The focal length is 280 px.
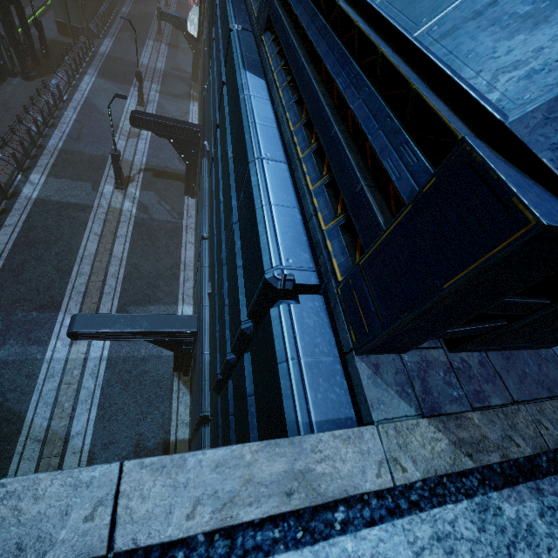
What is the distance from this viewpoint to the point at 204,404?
695 centimetres

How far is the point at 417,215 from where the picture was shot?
1.37 m

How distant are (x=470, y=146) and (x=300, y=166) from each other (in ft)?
6.37

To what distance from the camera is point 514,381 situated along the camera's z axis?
2084mm

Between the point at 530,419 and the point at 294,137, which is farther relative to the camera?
the point at 294,137

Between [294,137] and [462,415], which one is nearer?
[462,415]

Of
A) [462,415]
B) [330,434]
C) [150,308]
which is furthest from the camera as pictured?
[150,308]

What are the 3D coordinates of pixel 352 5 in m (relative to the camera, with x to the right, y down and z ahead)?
(0.60, -2.24, 2.29)

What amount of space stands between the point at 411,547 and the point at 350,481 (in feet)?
1.29

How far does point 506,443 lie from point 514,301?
38.9 inches

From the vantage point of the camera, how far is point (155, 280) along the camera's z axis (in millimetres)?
14992

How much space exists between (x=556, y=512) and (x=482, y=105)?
2255mm

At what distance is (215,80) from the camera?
325 inches

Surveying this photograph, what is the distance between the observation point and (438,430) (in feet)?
5.38

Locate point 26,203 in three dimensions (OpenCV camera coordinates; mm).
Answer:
(-13761, -4112, 15211)

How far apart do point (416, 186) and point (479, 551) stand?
184cm

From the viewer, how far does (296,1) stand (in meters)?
3.30

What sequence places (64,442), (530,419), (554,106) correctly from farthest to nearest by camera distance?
(64,442), (530,419), (554,106)

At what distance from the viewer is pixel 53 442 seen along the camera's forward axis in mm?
10094

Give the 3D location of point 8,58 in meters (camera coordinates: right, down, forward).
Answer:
(-19.25, -15.66, 19.84)

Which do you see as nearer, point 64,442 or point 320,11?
point 320,11

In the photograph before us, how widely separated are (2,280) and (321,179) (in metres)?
16.5

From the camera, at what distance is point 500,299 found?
1343mm
